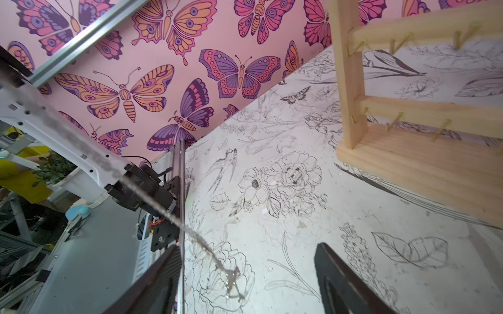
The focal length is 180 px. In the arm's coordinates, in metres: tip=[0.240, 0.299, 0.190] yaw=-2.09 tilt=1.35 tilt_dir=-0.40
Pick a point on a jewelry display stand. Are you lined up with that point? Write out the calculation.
Jewelry display stand: pixel (348, 81)
Spot straight below the gripper: below the picture
Offset right in the picture ≈ 0.124 m
Offset up in the picture ≈ 0.201 m
Picture right, in the arm's axes = (cos(yaw), sin(yaw)) = (cos(-2.09), sin(-2.09)) = (-0.496, -0.868)
Picture up, in the arm's axes = (-sin(yaw), cos(yaw)) = (0.868, -0.496)
Move = offset right × picture right + offset up × picture up = 0.124 × (-0.496, -0.868) + 0.201 × (0.868, -0.496) = (0.113, -0.207) m
Target = tip + move = (0.240, 0.299) + (0.113, -0.207) = (0.353, 0.092) m
Distance to move = √(0.113² + (-0.207)²) = 0.236 m
Lined up (within 0.02 m)? 0.236 ≥ 0.02, so no
